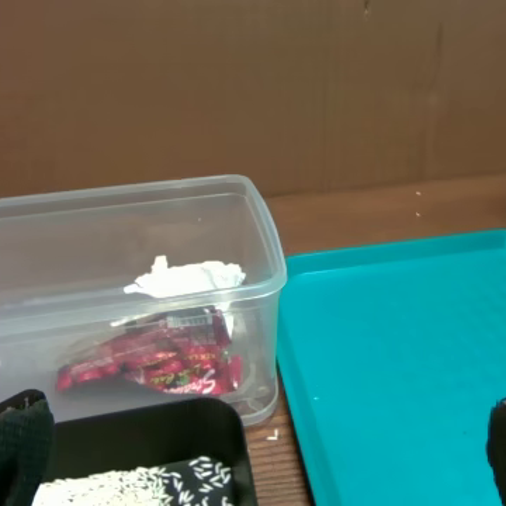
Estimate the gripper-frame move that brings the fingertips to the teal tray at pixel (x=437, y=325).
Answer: 136 millimeters right, 146 millimeters down, 242 millimeters forward
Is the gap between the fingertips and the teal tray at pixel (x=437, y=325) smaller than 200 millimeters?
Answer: No
